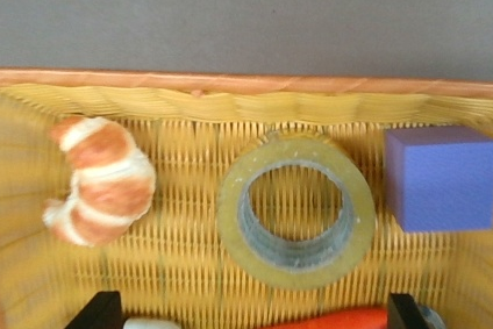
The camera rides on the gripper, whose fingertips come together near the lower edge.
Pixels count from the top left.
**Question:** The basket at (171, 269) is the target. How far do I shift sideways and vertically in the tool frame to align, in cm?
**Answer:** Left: 8.4 cm, down: 5.7 cm.

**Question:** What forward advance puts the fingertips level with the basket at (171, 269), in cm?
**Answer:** Approximately 21.0 cm.

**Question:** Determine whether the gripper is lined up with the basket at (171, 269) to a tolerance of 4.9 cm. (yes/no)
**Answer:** No

